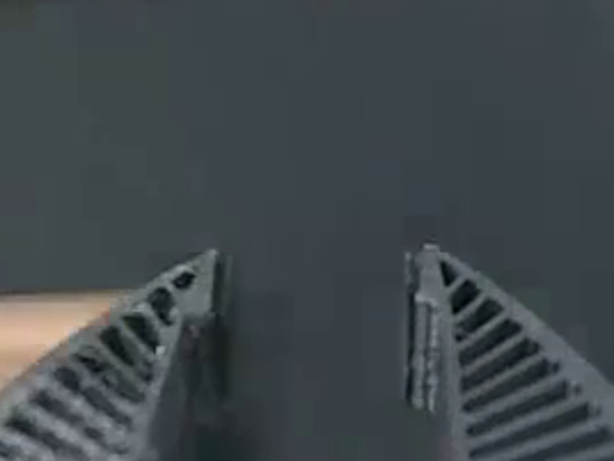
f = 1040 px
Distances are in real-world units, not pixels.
How distant is pixel (x=69, y=177) from pixel (x=534, y=168)? 17.6 centimetres
Tell me how far into the scene pixel (x=447, y=113) sits, measured from the camera. 40.3 centimetres
What's the z-distance of pixel (x=427, y=131) from the camera? 39.9 centimetres
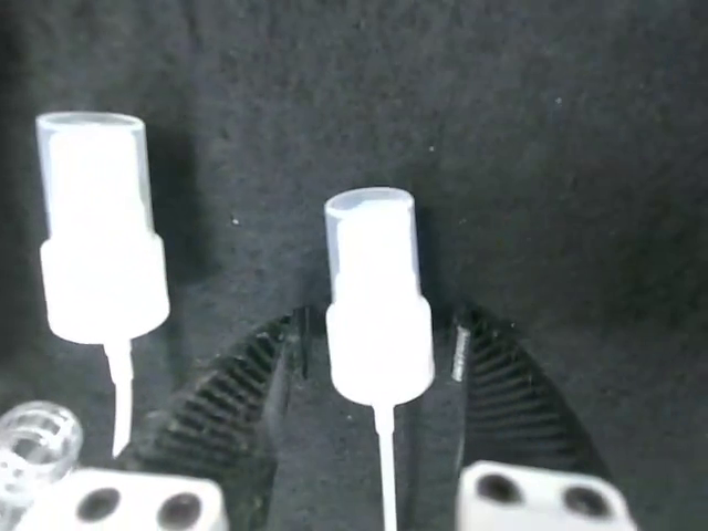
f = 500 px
How distant is pixel (x=666, y=441) from pixel (x=389, y=241)? 9.7 centimetres
Tell me how far into the scene pixel (x=585, y=320) sits, measured from the camera. 11.3 centimetres
What's the z-distance of pixel (x=556, y=260) from the camera? 10.6 centimetres
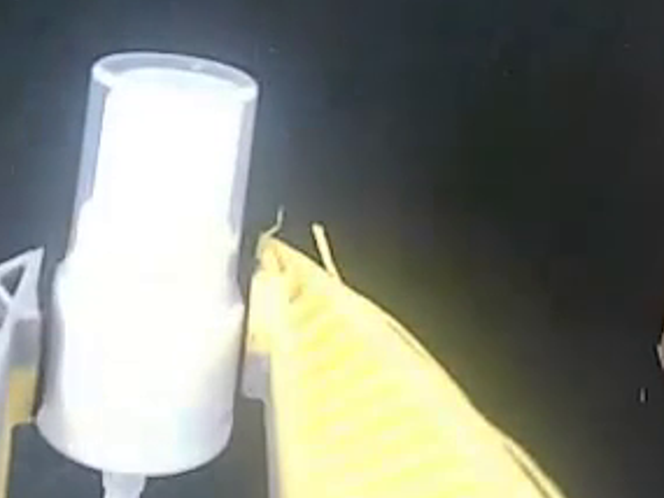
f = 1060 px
How distant is pixel (x=138, y=180) from pixel (x=222, y=98)? 1.3 centimetres
Tell me how far into the scene pixel (x=595, y=194) sits, measured from the camera. 23.1 centimetres
What's the z-distance of pixel (x=551, y=480) from the camera? 23.0 centimetres
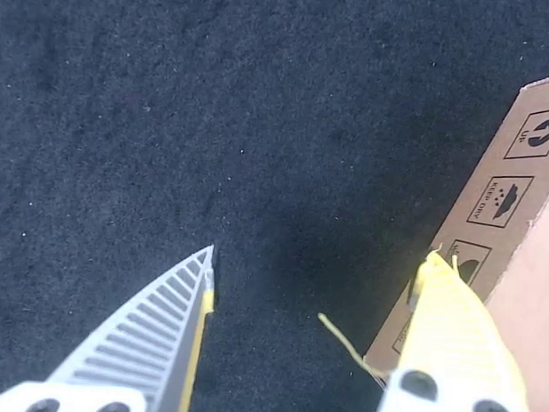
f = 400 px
How distant is pixel (x=499, y=275) from pixel (x=136, y=377)? 12.0 centimetres
Tell me how far into the scene pixel (x=323, y=324) sits, measured from the camera. 18.3 centimetres
What's the z-distance of pixel (x=36, y=325) from the camera? 16.2 centimetres
